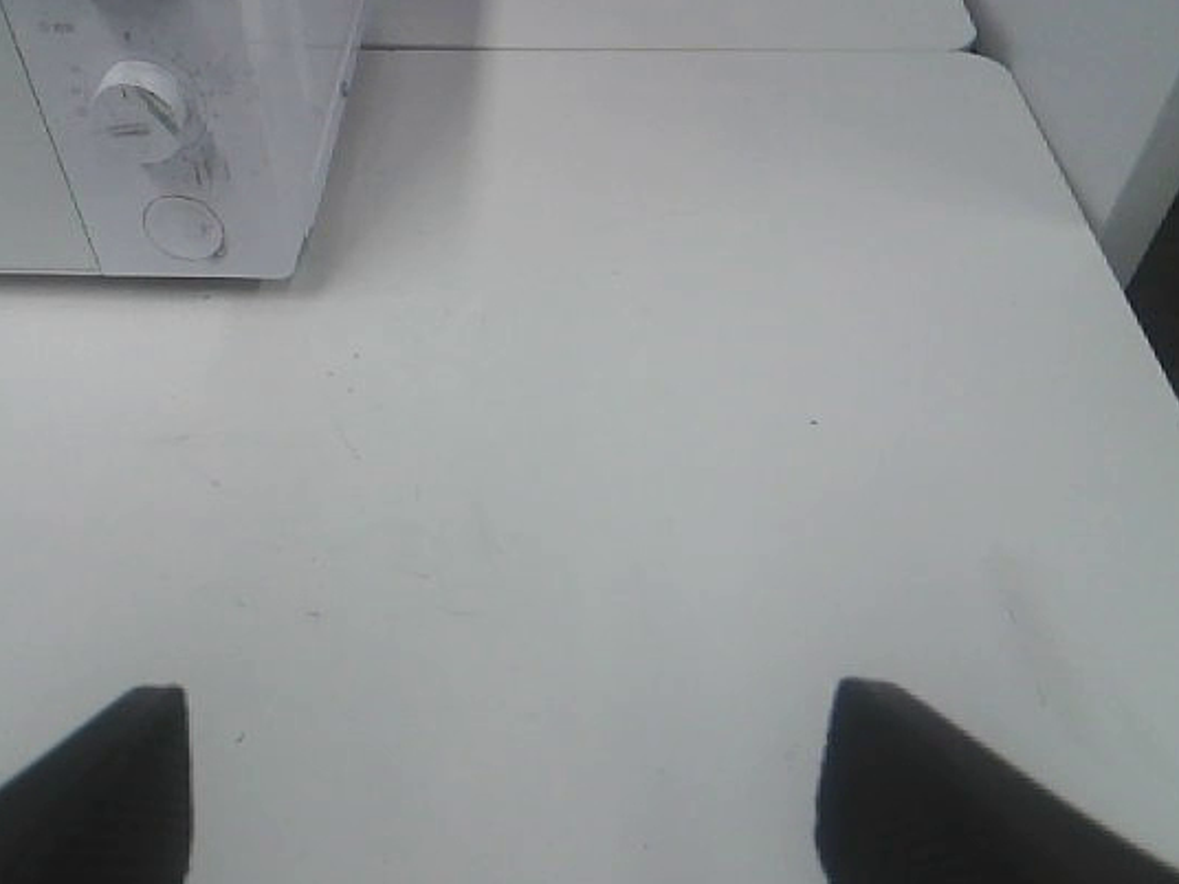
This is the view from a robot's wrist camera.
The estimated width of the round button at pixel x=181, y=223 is 35mm.
